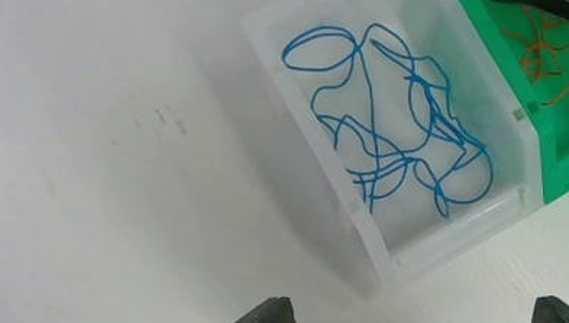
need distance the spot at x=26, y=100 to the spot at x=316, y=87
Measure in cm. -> Straight line: 18.5 centimeters.
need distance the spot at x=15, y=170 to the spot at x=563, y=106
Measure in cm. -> Straight line: 37.0 centimeters.
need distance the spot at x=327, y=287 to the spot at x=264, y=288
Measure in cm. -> Straight line: 4.1 centimeters.
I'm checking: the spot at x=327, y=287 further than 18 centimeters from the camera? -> Yep.
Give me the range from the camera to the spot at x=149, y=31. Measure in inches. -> Roughly 18.1 inches.
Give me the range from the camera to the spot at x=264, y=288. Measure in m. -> Estimated at 0.415 meters.
